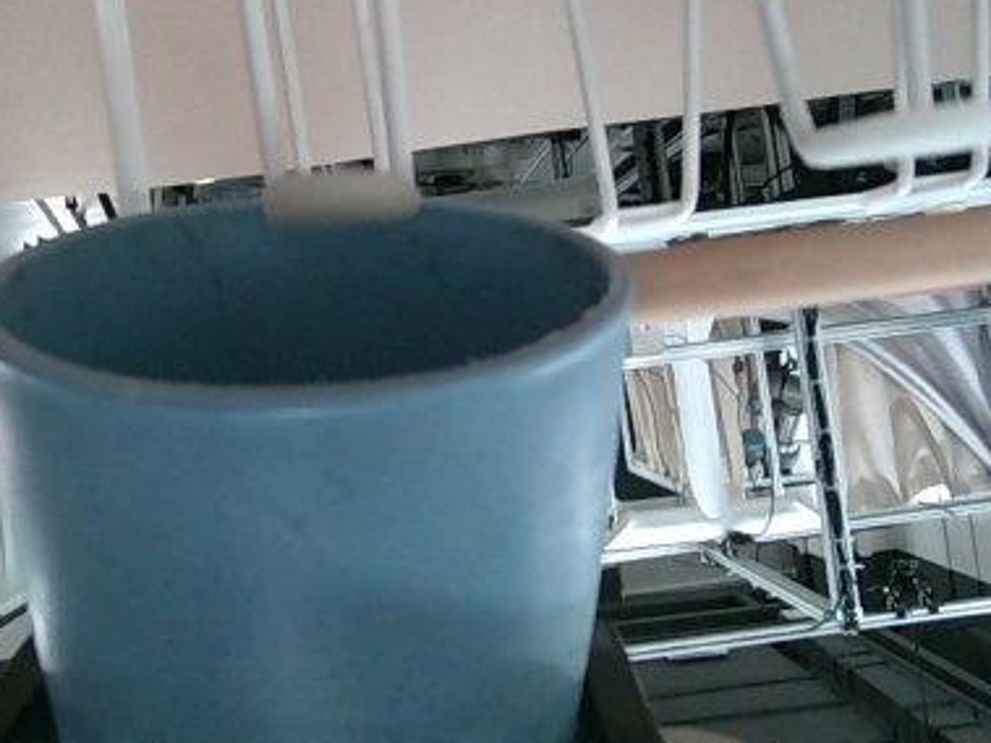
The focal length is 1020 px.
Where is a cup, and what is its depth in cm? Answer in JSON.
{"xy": [304, 456], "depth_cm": 10.2}
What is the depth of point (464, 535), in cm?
11.1
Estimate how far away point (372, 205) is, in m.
0.151
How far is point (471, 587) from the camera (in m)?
0.115
